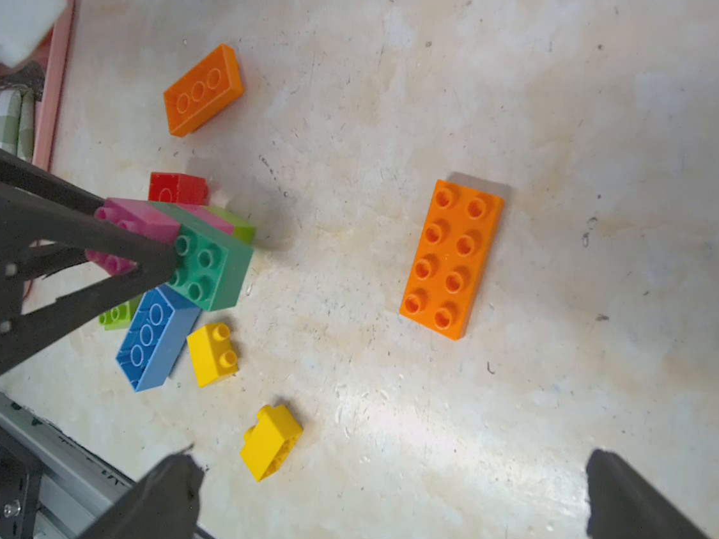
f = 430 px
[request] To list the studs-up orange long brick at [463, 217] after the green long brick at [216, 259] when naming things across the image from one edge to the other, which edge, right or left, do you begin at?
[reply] left
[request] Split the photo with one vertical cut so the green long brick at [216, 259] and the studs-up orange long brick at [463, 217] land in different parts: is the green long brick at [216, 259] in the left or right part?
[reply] left
